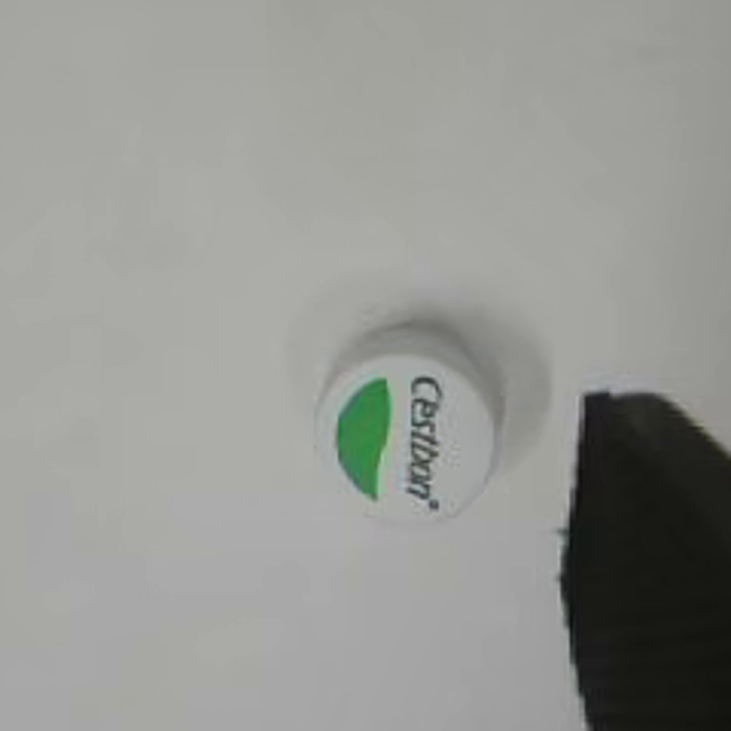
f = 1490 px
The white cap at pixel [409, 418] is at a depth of 236 mm.
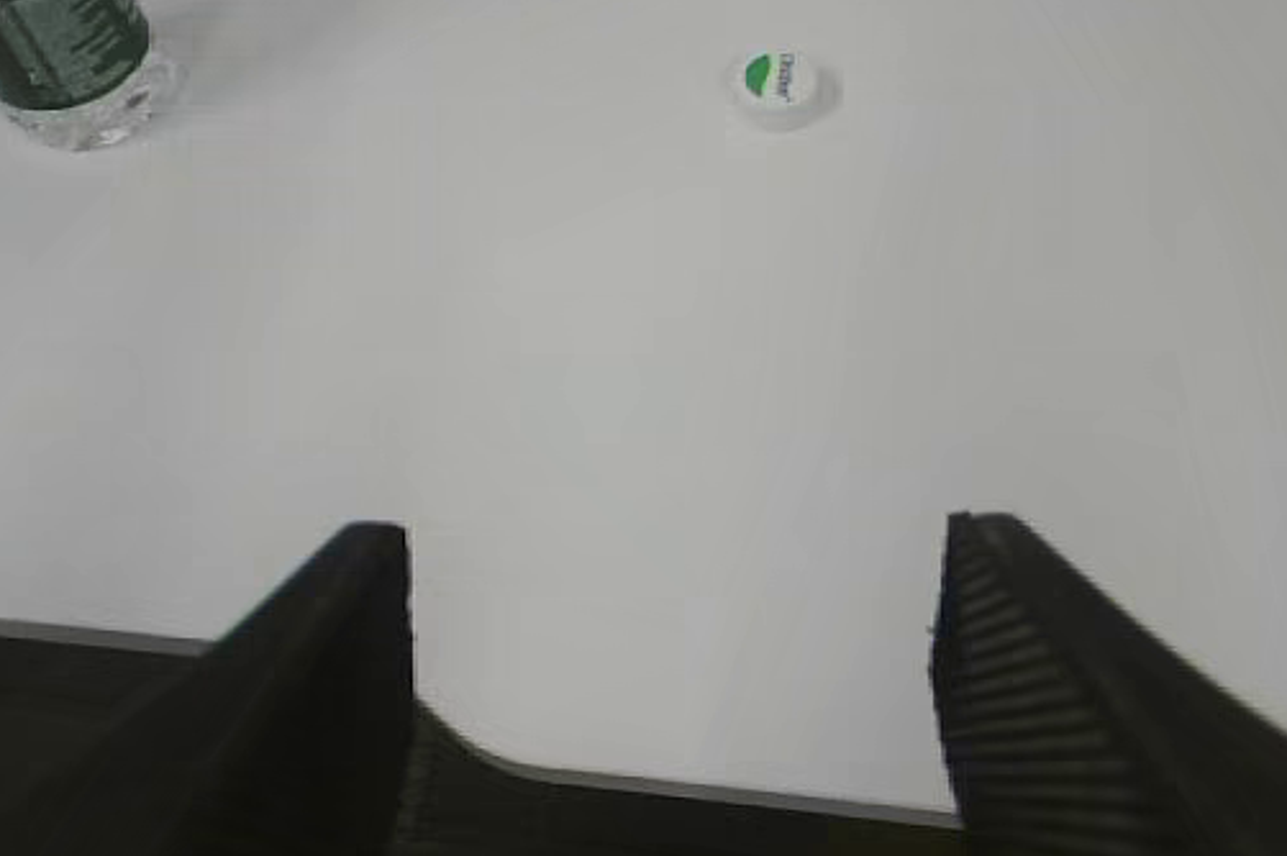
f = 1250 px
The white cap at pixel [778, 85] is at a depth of 453 mm.
